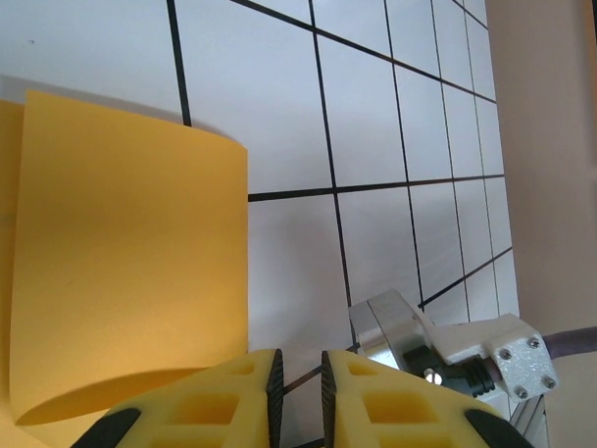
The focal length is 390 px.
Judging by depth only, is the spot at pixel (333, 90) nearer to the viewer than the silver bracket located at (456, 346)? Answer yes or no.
No
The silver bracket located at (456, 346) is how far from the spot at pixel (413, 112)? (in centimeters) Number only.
25.2
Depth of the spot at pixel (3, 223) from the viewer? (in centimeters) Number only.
11.7
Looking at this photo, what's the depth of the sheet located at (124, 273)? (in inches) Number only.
5.6
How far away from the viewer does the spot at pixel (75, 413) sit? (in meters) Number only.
0.127
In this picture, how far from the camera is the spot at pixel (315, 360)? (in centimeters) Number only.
21.7
